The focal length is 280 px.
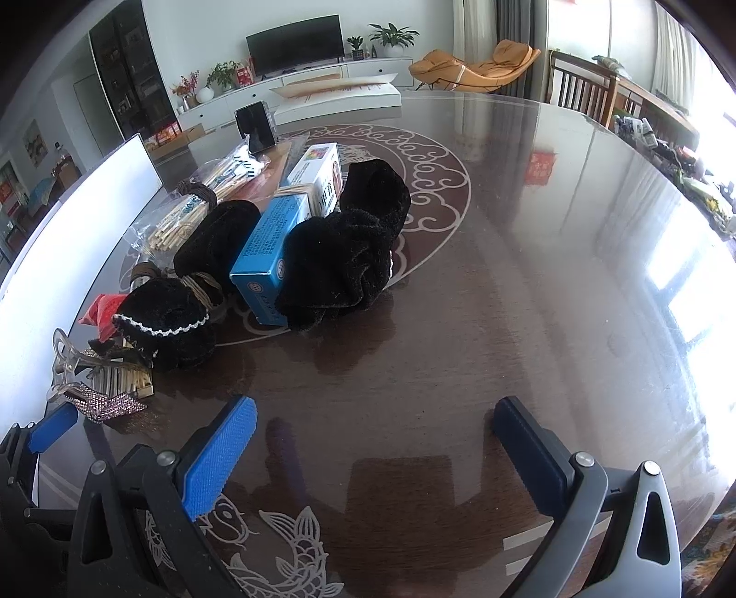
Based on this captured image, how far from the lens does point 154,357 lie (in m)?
0.11

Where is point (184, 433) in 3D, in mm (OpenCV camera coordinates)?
(-100, 62, 117)

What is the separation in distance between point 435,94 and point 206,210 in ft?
1.56

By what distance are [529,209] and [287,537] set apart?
0.26 meters

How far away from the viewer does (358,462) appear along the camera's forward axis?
0.11 m

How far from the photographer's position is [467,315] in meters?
0.14

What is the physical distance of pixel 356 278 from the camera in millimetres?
115

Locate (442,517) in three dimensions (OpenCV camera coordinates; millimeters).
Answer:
(28, 81, 91)

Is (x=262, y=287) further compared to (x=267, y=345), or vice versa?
(x=267, y=345)

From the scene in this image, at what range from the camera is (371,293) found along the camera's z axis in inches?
4.94

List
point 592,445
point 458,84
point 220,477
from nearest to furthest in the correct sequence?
point 220,477 < point 592,445 < point 458,84

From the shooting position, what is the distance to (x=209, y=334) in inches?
5.11

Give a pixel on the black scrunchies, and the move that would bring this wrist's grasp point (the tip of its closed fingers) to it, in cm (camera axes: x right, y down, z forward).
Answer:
(345, 257), offset (-1.2, -6.0, -1.8)

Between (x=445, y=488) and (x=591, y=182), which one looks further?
(x=591, y=182)

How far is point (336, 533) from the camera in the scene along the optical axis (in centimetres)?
9.0

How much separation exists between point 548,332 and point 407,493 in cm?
10.7

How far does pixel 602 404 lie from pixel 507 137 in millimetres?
322

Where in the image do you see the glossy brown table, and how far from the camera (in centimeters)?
(552, 275), 15.0 centimeters

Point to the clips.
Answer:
(96, 376)

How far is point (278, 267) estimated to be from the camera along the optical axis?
0.12 m
